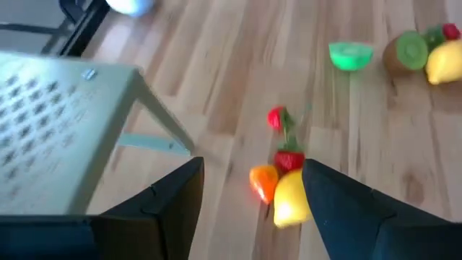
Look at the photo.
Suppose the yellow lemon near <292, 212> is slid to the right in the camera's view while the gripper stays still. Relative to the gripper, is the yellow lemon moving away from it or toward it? Away from it
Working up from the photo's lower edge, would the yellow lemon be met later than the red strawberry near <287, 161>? No
